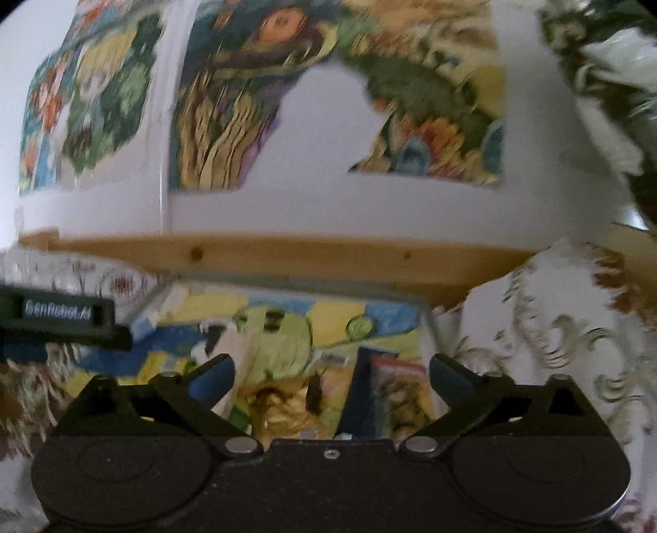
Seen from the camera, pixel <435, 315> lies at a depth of 36.1 cm.
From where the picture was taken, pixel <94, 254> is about 39.7 cm away.
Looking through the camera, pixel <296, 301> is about 40.2 cm away.
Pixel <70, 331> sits 10.4 cm from the camera.
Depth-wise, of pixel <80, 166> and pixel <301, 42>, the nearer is pixel <301, 42>.
